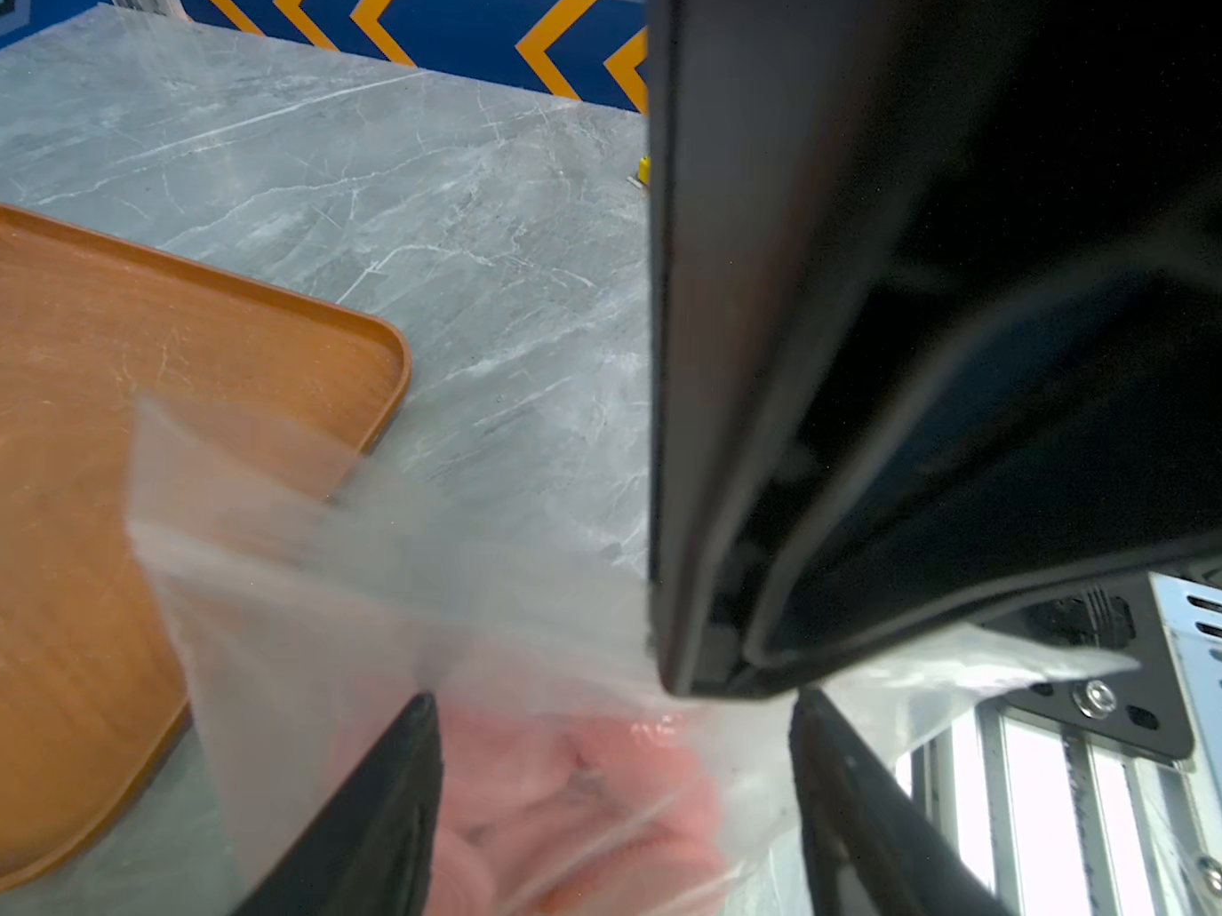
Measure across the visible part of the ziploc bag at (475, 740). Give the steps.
Real size ≈ 22.8 cm
Endpoints: (158, 602), (761, 865)
Size in the image = √((761 − 158)² + (865 − 602)²) = 658 px
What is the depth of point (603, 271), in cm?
35.1
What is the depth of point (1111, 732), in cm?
21.0
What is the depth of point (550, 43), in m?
0.52
